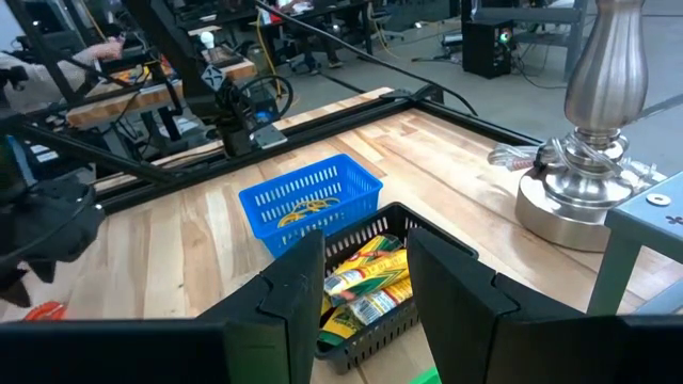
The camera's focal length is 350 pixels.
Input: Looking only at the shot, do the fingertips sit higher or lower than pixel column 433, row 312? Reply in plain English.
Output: The fingertips are higher in the shot.
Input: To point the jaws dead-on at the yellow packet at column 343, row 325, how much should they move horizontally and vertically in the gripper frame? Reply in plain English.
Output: The gripper should go 0.7 cm left and 15.4 cm down.
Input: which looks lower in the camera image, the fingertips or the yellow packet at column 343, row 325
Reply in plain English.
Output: In the camera image, the yellow packet at column 343, row 325 appears lower than the fingertips.
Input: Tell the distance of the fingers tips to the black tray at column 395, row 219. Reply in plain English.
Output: approx 26.2 cm
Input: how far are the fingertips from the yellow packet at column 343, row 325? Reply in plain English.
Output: 20.6 cm away.
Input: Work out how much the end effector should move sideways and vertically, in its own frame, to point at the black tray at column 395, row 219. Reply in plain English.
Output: To line the gripper up with the black tray at column 395, row 219 in its own frame, it should move 4.8 cm right and 10.2 cm down.
